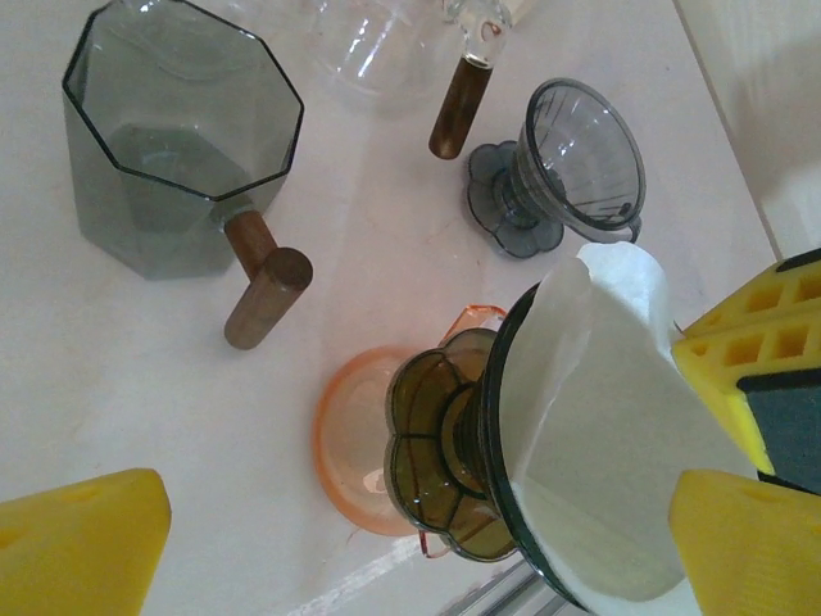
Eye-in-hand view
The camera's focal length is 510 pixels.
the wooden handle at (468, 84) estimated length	5.7 centimetres
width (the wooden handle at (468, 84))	2.0 centimetres
